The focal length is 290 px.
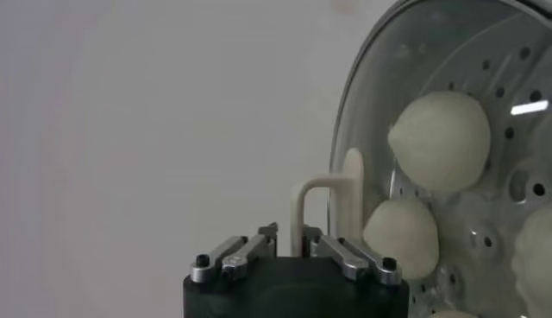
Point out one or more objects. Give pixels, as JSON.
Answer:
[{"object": "cover", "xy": [362, 185]}]

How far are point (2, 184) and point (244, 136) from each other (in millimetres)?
435

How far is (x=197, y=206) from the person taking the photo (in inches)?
20.84

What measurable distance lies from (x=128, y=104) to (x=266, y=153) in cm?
26.4

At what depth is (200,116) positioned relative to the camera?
1.714ft

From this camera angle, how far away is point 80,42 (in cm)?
50.0

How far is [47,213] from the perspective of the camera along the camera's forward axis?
0.507 metres

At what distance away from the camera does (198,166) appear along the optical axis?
52.7 cm

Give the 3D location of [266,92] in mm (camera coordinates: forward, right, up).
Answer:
(528, -17, 131)

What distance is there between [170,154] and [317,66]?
31.8 cm

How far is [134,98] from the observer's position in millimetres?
510

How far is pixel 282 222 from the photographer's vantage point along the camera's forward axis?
1.757ft

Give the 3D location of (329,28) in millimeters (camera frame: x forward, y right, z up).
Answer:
(534, 101, 253)

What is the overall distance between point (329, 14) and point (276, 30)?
0.347 ft

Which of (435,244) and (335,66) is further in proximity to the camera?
(335,66)

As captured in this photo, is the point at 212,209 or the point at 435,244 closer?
the point at 435,244

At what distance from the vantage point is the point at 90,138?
0.508 m
